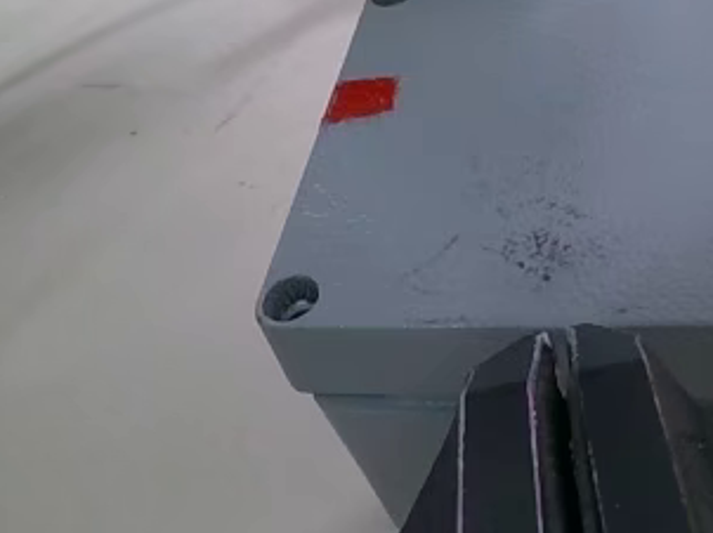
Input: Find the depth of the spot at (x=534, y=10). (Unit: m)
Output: 0.139 m
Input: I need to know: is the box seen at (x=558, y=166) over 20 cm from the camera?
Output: No
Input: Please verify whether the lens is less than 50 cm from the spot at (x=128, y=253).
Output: Yes
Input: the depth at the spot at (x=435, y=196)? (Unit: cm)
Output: 11.7 cm
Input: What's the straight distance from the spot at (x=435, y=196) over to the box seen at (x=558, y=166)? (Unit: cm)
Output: 1.6 cm
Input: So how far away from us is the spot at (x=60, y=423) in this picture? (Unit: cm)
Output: 19.4 cm
